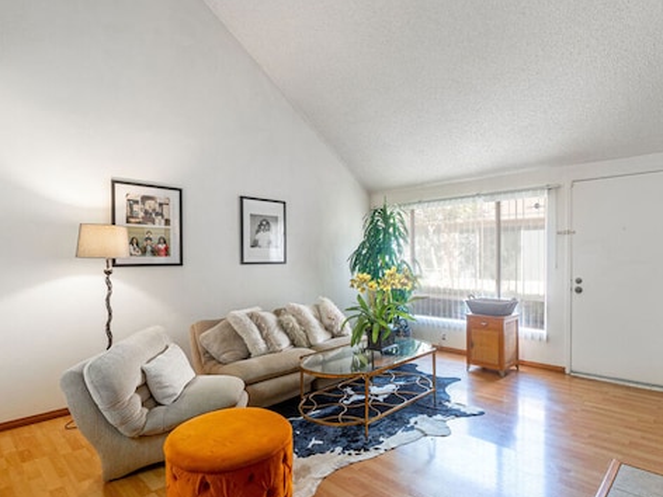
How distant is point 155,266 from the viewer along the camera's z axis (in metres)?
3.88

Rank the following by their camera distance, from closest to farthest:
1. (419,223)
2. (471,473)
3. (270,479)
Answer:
(270,479) → (471,473) → (419,223)

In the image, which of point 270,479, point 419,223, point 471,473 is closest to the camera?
point 270,479

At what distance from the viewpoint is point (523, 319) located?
4.33m

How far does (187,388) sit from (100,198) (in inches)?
77.4

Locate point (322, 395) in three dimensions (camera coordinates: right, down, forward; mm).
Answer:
(-67, 1374, 3552)

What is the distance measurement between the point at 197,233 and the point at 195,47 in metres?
1.89

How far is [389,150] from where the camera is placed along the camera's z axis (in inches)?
194

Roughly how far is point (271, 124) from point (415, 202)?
7.08ft

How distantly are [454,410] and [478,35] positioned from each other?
10.3ft

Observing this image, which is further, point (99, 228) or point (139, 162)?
point (139, 162)

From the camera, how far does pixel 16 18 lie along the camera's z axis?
10.8 ft

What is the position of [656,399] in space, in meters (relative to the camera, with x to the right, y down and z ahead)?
(2.93, 1.36, 3.11)

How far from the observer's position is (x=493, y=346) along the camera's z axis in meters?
4.00

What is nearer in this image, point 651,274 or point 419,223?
point 651,274

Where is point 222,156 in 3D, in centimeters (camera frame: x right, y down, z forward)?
(-114, -98, 434)

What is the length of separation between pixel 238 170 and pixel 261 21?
1.50 m

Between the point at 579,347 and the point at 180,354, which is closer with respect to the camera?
the point at 180,354

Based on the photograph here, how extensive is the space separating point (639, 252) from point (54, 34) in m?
5.51

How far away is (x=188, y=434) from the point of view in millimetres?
2002

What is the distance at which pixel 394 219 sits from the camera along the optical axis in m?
5.27

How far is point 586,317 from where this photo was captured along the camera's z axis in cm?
381

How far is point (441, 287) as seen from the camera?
5188 millimetres
